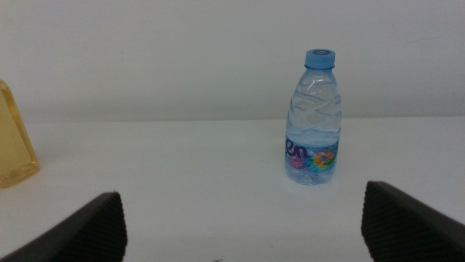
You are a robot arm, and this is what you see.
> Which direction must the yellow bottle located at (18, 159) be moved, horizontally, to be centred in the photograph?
right
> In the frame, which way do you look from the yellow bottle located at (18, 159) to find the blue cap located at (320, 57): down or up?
up
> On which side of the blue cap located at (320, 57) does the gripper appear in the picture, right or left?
left
